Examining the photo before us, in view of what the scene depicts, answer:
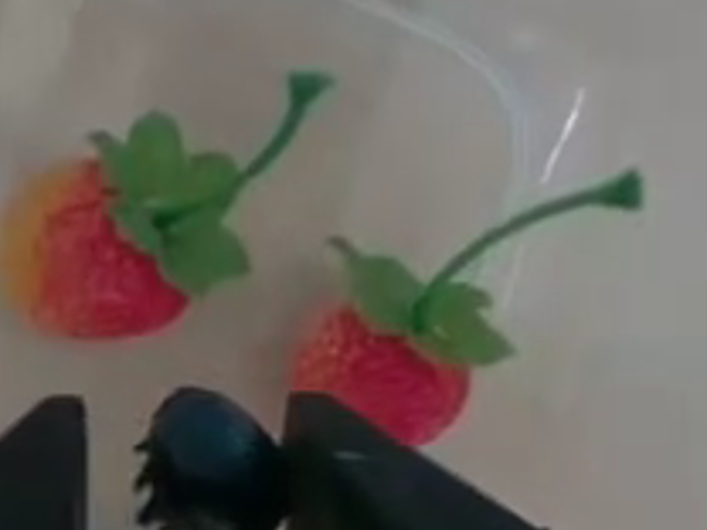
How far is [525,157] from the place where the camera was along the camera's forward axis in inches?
7.83

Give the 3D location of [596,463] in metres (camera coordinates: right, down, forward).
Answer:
(0.038, 0.033, 0.196)

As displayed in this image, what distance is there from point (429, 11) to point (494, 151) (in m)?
0.03

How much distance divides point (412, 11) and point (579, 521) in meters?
0.09

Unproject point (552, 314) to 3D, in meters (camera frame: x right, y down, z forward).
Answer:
(0.032, 0.008, 0.197)

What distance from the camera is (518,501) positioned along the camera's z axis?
0.19m

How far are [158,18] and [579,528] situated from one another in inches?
4.29

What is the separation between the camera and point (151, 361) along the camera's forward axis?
17.7cm

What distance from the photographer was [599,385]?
0.20 metres

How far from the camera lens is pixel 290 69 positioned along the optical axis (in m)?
0.19

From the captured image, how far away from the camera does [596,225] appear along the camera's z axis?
0.20 m

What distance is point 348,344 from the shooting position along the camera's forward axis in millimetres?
163

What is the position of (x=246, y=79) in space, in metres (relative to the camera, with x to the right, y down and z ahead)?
(-0.018, -0.031, 0.186)

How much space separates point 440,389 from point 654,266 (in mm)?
57

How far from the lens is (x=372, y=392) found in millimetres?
161

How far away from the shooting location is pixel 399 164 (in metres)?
0.19
